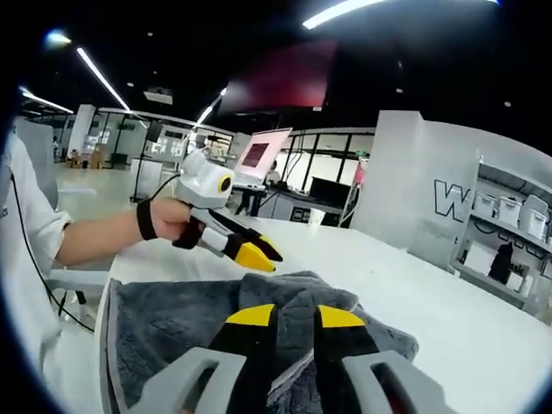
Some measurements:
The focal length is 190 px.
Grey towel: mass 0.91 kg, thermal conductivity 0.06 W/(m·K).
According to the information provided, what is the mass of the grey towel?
The mass of the grey towel is 0.91 kg.
The surface at 359,203 is how far from the towel at 171,324?
9.5 ft
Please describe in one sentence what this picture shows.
A gripper with yellow-tipped fingers is positioned over a dark grey towel on a white table, while a person on the left holds a similar yellow-tipped gripping device in an office-like room.
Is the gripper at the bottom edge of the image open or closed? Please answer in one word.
Open
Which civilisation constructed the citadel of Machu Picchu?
The Inca civilisation constructed Machu Picchu.
